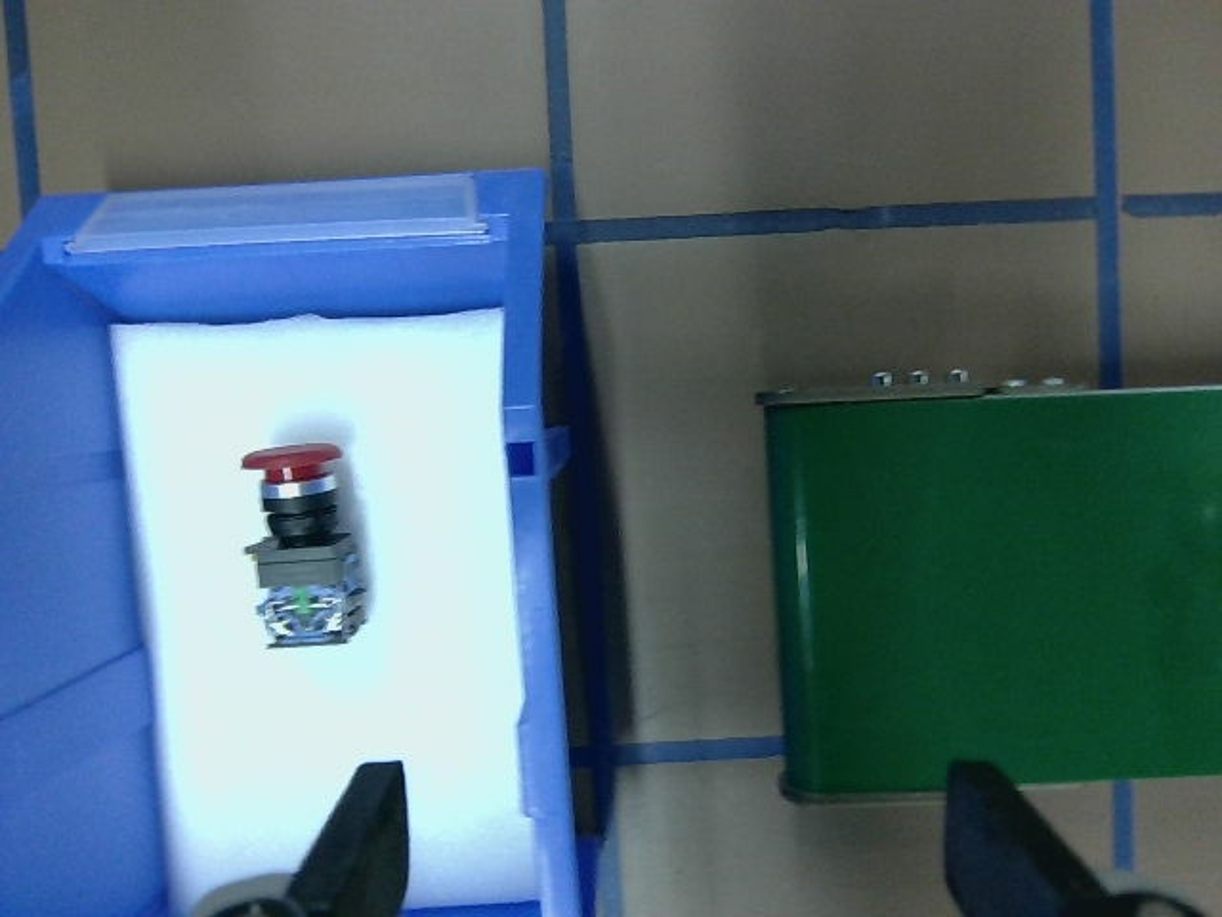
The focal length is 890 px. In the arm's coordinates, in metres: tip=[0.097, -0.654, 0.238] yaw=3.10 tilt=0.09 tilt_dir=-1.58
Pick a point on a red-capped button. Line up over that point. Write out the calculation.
Red-capped button: at (281, 463)
Where the gripper would land: (649, 574)
Error right in the image ≈ -0.141 m
Error up in the image ≈ 0.055 m
Image right, in the arm's axes = (cos(yaw), sin(yaw)) = (cos(3.10), sin(3.10)) = (-0.999, 0.042)
Image up, in the arm's axes = (-sin(yaw), cos(yaw)) = (-0.042, -0.999)
Move = error right × image right + error up × image up = -0.141 × (-0.999, 0.042) + 0.055 × (-0.042, -0.999) = (0.139, -0.061) m
New position = tip + move = (0.097, -0.654) + (0.139, -0.061) = (0.236, -0.715) m
Length of the move = √(0.139² + (-0.061)²) = 0.152 m
Lined up before the move (within 0.02 m)? 0.152 ≥ 0.02, so no
